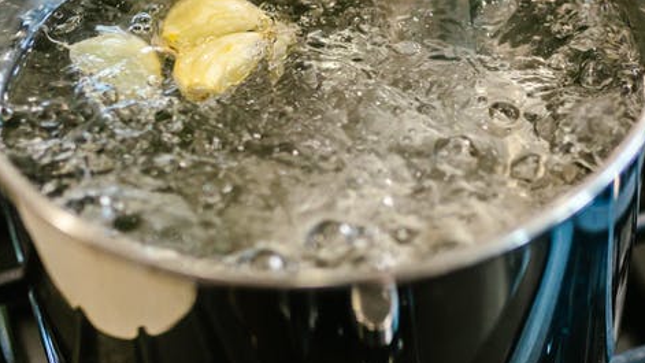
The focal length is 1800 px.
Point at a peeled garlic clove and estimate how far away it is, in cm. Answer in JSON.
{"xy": [208, 21], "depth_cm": 48.0}
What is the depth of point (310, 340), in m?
0.39
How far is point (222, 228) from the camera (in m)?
0.43
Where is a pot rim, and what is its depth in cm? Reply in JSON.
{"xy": [295, 278], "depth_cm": 37.0}
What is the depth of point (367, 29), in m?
0.50
